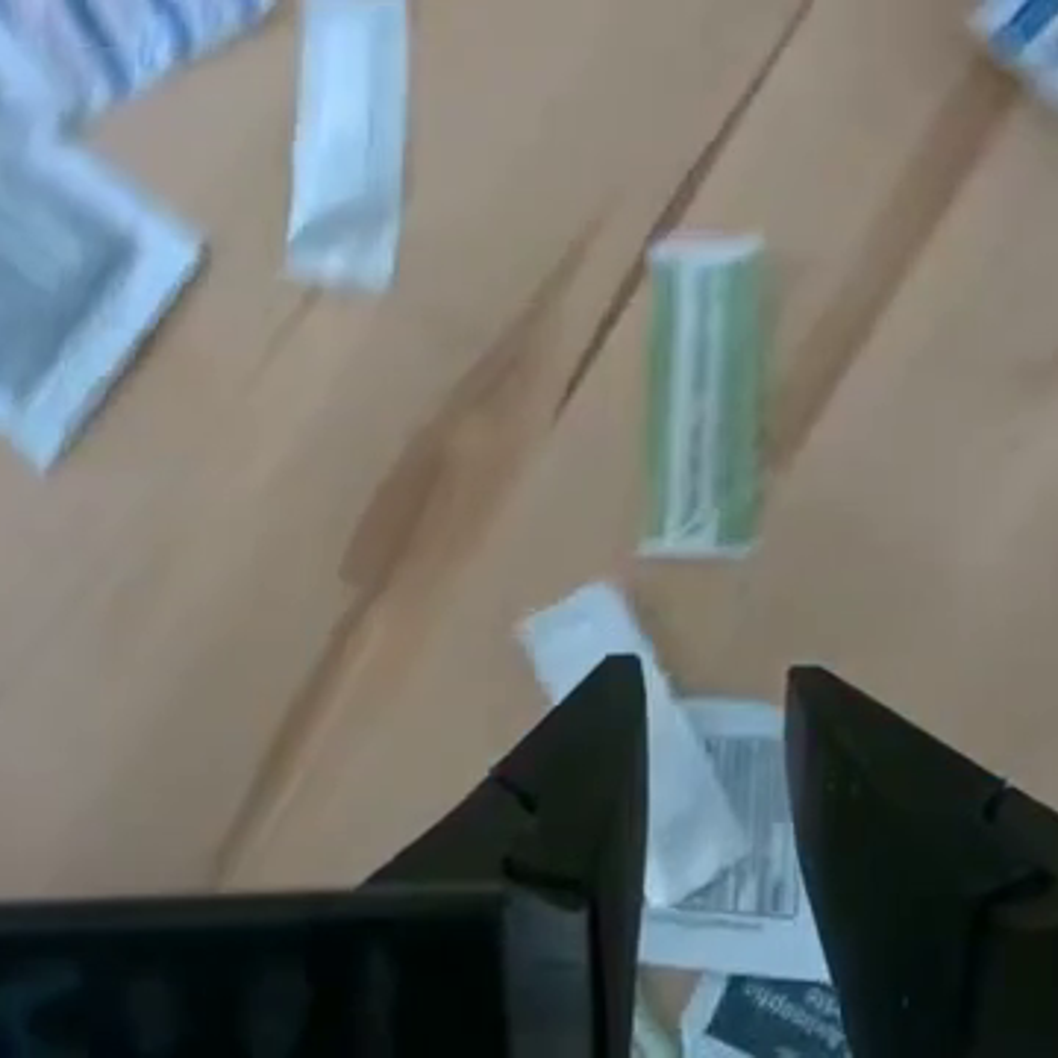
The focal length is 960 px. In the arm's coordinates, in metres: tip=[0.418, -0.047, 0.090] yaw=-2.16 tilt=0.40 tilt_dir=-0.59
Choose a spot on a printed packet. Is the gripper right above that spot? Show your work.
Printed packet: pixel (727, 830)
Going straight down, the gripper lands at: (690, 656)
Gap right in the picture ≈ 0.007 m
Gap up in the picture ≈ -0.034 m
Picture right, in the arm's axes = (cos(yaw), sin(yaw)) = (cos(-2.16), sin(-2.16)) = (-0.556, -0.831)
Picture up, in the arm's axes = (-sin(yaw), cos(yaw)) = (0.831, -0.556)
Move = gap right * picture right + gap up * picture up = 0.007 * (-0.556, -0.831) + (-0.034) * (0.831, -0.556) = (-0.032, 0.013) m
Goal = tip + move = (0.418, -0.047) + (-0.032, 0.013) = (0.386, -0.034) m
Length of the move = sqrt((-0.032)^2 + 0.013^2) = 0.035 m
Lined up (within 0.02 m)? 0.035 >= 0.02, so no
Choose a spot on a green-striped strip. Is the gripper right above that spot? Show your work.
Green-striped strip: pixel (706, 398)
Going straight down, the gripper lands at: (690, 656)
Gap right in the picture ≈ 0.003 m
Gap up in the picture ≈ 0.051 m
Picture right, in the arm's axes = (cos(yaw), sin(yaw)) = (cos(-2.16), sin(-2.16)) = (-0.556, -0.831)
Picture up, in the arm's axes = (-sin(yaw), cos(yaw)) = (0.831, -0.556)
Move = gap right * picture right + gap up * picture up = 0.003 * (-0.556, -0.831) + 0.051 * (0.831, -0.556) = (0.041, -0.031) m
Goal = tip + move = (0.418, -0.047) + (0.041, -0.031) = (0.459, -0.078) m
Length of the move = sqrt(0.041^2 + (-0.031)^2) = 0.051 m
Lined up (within 0.02 m)? 0.051 >= 0.02, so no
